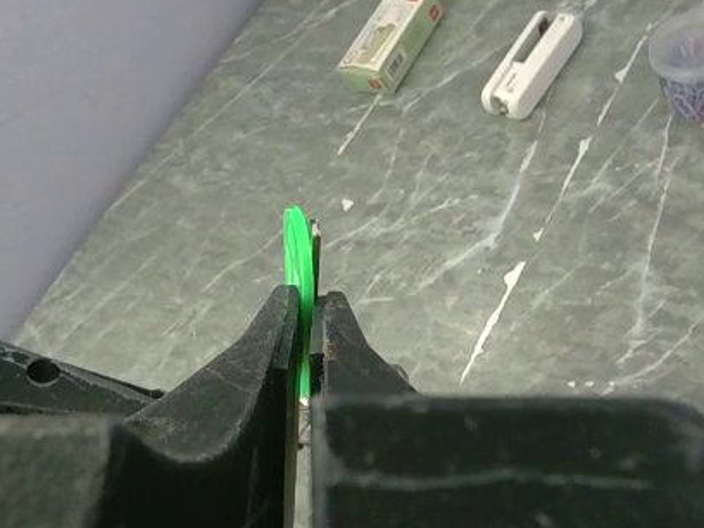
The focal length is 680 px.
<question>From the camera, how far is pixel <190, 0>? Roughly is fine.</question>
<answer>83 centimetres</answer>
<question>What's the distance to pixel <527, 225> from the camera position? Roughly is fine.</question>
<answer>51 centimetres</answer>
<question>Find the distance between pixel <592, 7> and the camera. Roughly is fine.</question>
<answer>59 centimetres</answer>
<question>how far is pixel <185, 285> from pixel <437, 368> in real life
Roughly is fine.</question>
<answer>29 centimetres</answer>
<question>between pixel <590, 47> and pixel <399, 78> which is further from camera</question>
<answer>pixel <399, 78></answer>
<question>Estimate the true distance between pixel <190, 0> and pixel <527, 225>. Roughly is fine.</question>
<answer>55 centimetres</answer>
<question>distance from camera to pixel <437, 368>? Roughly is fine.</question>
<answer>49 centimetres</answer>
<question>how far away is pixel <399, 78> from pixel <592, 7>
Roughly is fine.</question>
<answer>19 centimetres</answer>
